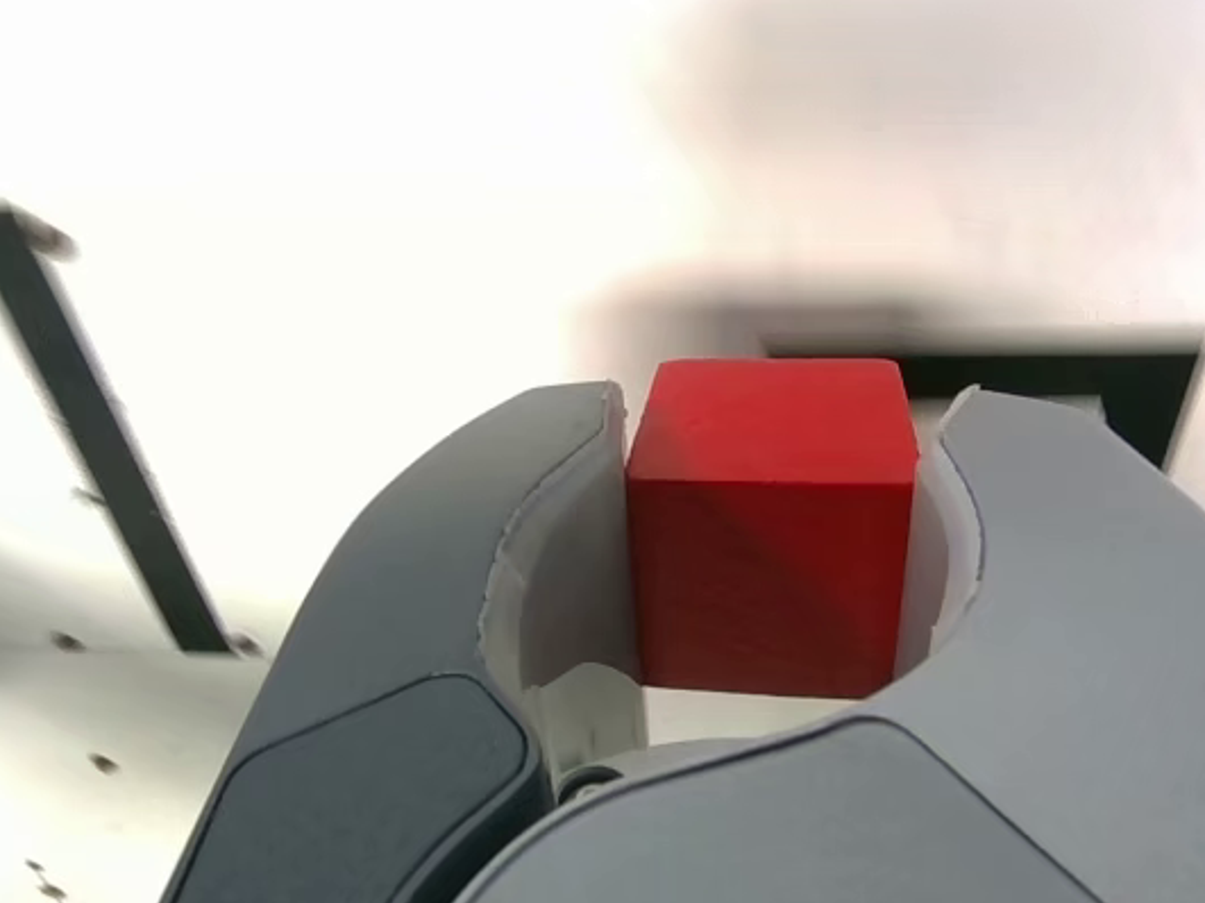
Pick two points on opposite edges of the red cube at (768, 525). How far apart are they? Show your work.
Actual size ≈ 5.2 cm
Edge pixels: (762, 692), (775, 361)
Size in the image = √((775 − 762)² + (692 − 361)²) = 331 px
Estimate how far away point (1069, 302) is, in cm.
19.2
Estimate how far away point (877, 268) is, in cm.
19.2
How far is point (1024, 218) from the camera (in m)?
0.183
